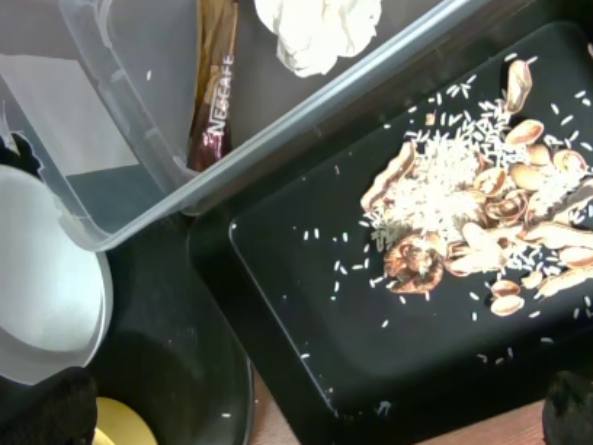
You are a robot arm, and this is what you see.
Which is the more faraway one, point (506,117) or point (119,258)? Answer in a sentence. I'd go with point (119,258).
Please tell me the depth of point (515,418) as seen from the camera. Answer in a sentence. It's about 11.8 in away.
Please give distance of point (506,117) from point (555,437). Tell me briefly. Roughly 8.5 in in a straight line.
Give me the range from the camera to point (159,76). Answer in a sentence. I'd estimate 13.1 in.
